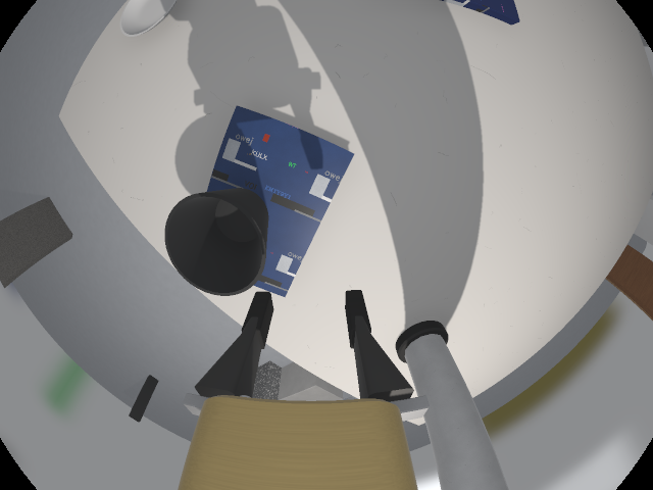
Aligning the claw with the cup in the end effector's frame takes 98 millimeters to the left and 1 millimeter up.
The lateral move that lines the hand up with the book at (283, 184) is 29 millimeters to the left.
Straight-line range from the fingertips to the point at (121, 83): 347 millimeters.
